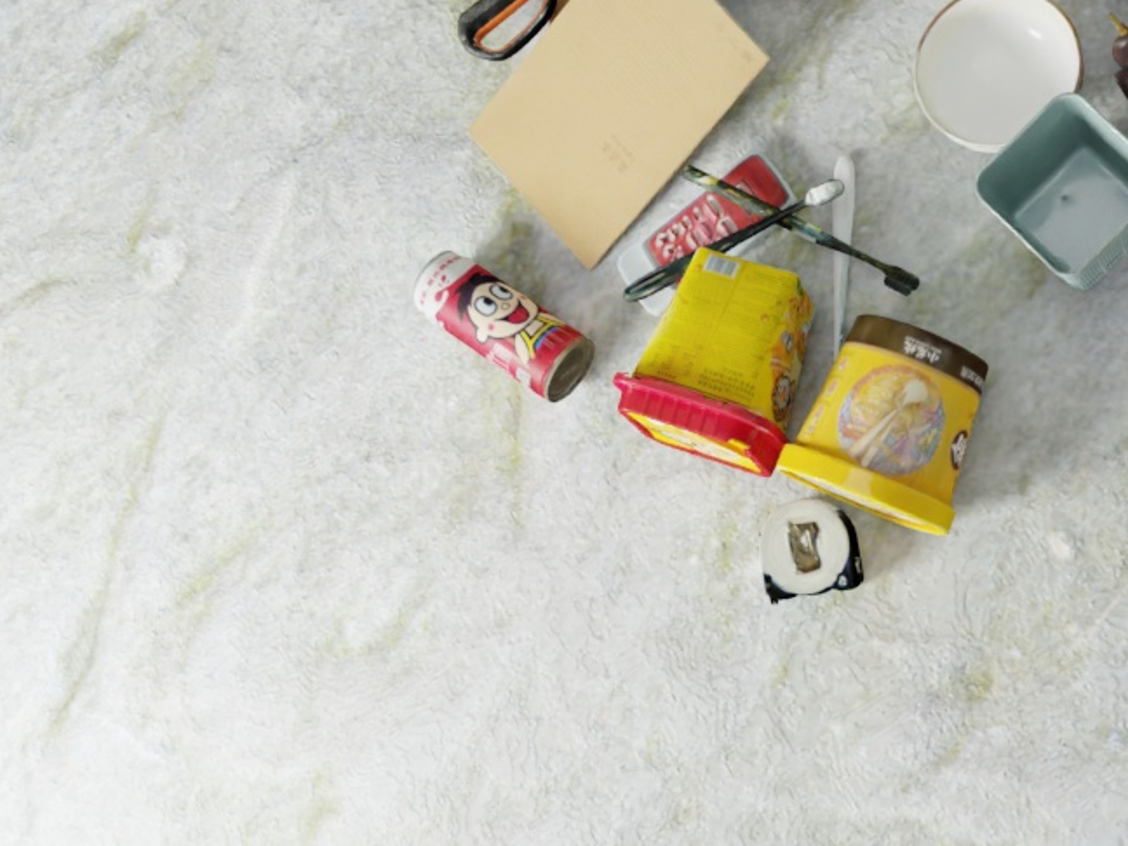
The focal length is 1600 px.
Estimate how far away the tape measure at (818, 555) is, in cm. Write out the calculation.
Edge pixels: (812, 496), (812, 595)
Physical size across the line of sight ~ 6.6 cm
Size in the image = 595 - 496 = 99 px
Depth = focal length * physical size / size in the image = 1600 * 6.6 / 99 = 106.7 cm
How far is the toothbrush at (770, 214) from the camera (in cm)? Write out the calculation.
Edge pixels: (684, 167), (918, 286)
Physical size across the line of sight ~ 18.2 cm
Size in the image = sqrt((918 - 684)**2 + (286 - 167)**2) = 263 px
Depth = focal length * physical size / size in the image = 1600 * 18.2 / 263 = 110.7 cm
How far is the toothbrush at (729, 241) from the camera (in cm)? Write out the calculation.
Edge pixels: (624, 292), (842, 181)
Physical size across the line of sight ~ 16.9 cm
Size in the image = sqrt((842 - 624)**2 + (292 - 181)**2) = 245 px
Depth = focal length * physical size / size in the image = 1600 * 16.9 / 245 = 110.4 cm
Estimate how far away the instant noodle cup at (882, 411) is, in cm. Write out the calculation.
Edge pixels: (928, 331), (857, 507)
Physical size across the line of sight ~ 12.3 cm
Size in the image = sqrt((928 - 857)**2 + (507 - 331)**2) = 190 px
Depth = focal length * physical size / size in the image = 1600 * 12.3 / 190 = 103.6 cm
